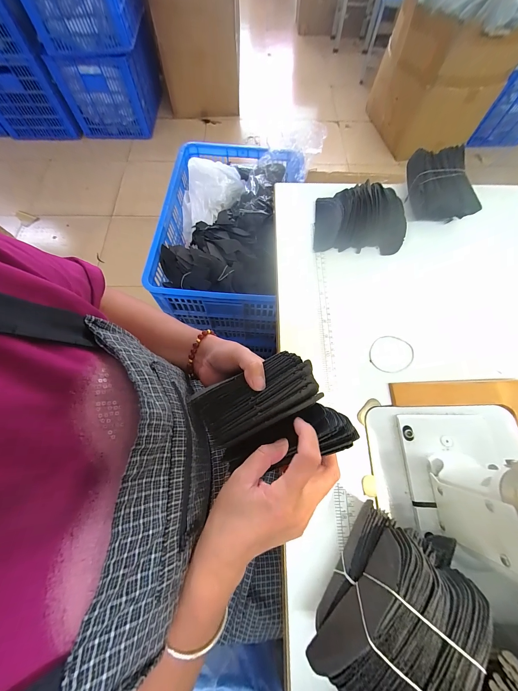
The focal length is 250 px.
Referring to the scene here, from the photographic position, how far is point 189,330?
342mm

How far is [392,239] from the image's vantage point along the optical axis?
43.9 centimetres

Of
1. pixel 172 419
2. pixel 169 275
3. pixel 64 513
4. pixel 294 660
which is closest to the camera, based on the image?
pixel 64 513

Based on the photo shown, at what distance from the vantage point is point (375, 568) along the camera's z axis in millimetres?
221

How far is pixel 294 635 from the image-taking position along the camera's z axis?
0.855 ft

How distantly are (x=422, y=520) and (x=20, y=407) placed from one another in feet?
1.289

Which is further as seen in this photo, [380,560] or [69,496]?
[380,560]

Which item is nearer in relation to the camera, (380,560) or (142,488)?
(142,488)

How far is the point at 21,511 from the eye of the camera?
0.140 meters

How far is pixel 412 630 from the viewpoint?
0.599 feet

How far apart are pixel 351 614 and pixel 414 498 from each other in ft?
0.467

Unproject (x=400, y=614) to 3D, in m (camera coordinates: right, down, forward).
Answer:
(0.105, 0.199, 0.186)

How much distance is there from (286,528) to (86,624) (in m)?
0.136

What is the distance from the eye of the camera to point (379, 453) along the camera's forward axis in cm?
32.2

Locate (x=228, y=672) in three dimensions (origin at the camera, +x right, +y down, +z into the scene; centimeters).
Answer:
(-4.8, 51.1, 39.3)

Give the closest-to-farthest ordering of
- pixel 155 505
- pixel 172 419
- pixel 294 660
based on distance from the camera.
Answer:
1. pixel 155 505
2. pixel 172 419
3. pixel 294 660

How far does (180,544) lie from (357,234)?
48.2 cm

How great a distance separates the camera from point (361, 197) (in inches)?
16.87

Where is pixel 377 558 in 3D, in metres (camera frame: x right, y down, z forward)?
(0.106, 0.191, 0.226)

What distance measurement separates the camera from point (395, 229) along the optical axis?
440 mm

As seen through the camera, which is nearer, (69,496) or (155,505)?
(69,496)

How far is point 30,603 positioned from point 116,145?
2.529 meters

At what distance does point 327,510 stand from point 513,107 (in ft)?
9.037
